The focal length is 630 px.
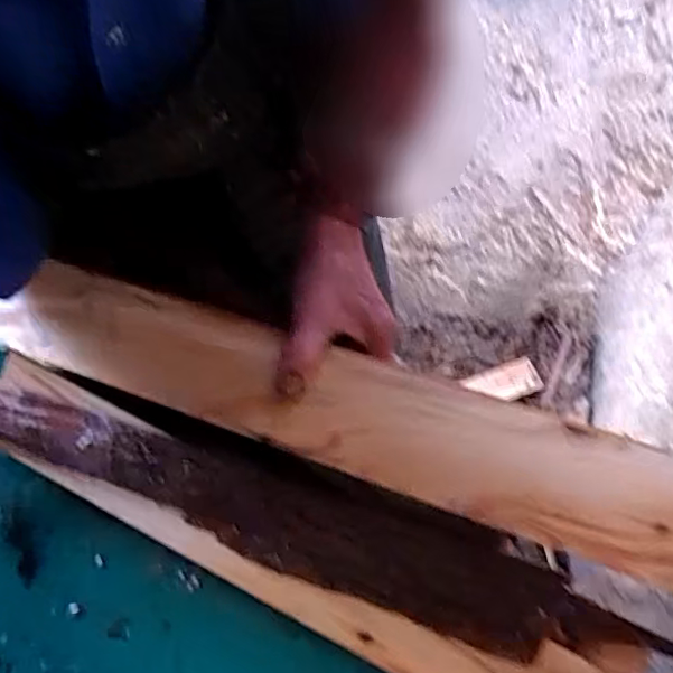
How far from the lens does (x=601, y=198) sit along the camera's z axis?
1.492 meters

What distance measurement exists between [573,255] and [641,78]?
0.570m

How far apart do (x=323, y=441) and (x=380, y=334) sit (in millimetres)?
90

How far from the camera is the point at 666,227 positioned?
0.953 meters

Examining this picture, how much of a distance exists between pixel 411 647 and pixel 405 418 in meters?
0.152

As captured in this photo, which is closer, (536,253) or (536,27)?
(536,253)

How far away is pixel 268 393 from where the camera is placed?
0.415 meters

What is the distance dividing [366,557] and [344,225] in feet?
0.720

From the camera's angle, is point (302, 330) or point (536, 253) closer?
point (302, 330)

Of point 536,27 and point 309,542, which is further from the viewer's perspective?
point 536,27

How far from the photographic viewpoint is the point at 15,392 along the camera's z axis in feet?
1.553

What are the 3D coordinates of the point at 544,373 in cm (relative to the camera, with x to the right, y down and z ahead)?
(44.1, 7.9, 129.9)

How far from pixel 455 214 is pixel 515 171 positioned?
20.2 cm

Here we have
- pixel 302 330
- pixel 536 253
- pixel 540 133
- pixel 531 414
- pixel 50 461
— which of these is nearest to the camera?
pixel 531 414

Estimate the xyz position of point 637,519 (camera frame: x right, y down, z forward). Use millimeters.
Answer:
(168, 102, 332)

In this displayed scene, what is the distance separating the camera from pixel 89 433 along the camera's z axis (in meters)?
0.451

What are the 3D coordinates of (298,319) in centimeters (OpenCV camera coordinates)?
(-2.4, -1.0, 41.9)

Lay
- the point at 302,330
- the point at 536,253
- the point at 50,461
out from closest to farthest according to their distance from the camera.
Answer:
the point at 302,330 < the point at 50,461 < the point at 536,253

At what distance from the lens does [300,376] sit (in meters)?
0.405

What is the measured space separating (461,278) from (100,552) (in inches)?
44.58

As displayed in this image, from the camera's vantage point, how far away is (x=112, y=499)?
0.456m

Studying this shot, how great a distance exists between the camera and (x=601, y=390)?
1.115 meters

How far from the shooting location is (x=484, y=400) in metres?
0.385
